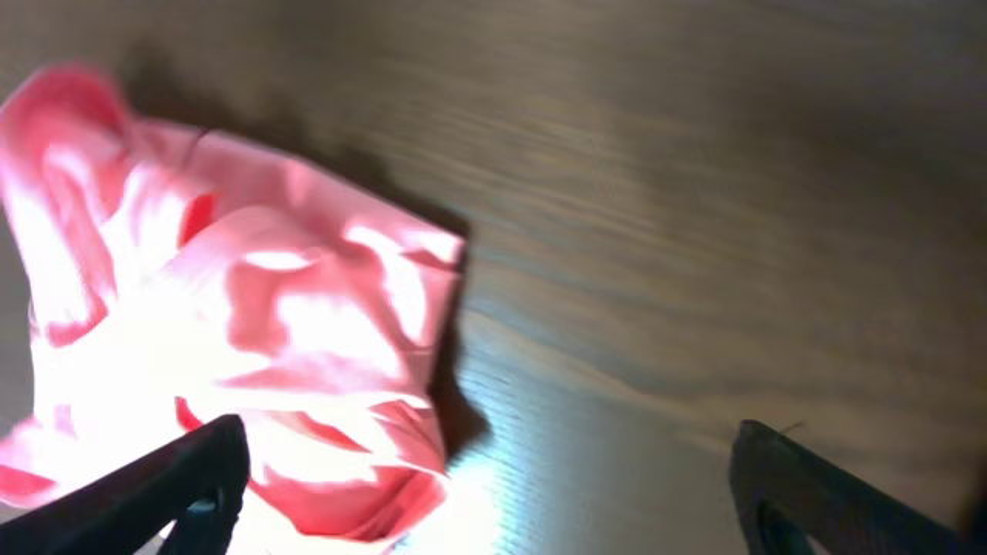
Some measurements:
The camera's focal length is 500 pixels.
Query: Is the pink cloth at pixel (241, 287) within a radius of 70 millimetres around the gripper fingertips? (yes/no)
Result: no
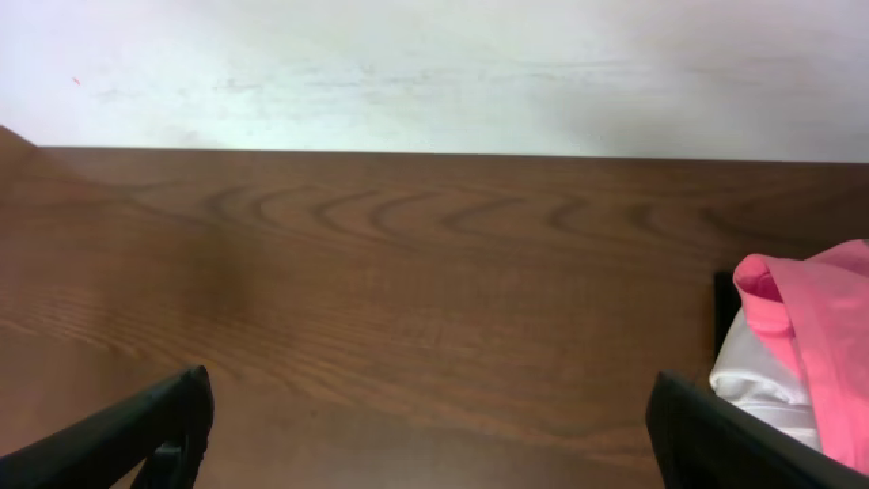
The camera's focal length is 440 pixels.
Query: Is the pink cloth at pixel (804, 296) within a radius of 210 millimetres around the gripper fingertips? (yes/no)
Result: no
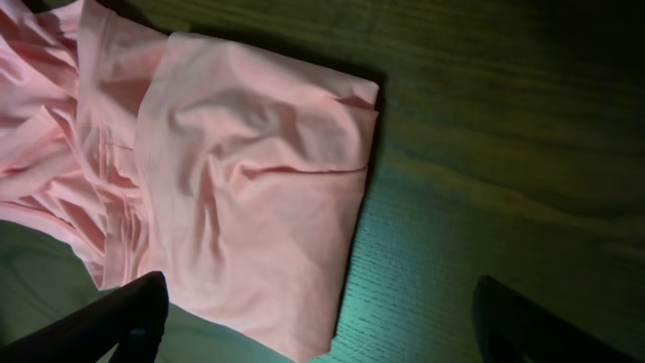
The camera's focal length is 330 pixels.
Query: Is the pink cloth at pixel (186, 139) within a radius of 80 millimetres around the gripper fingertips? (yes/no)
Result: no
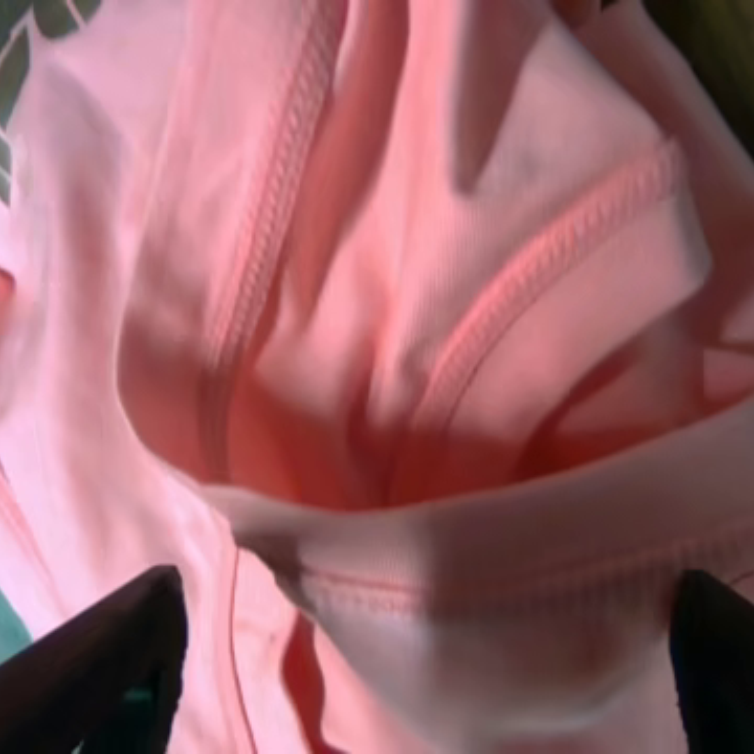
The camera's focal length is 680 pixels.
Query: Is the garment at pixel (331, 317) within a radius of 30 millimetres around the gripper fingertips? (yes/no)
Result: no
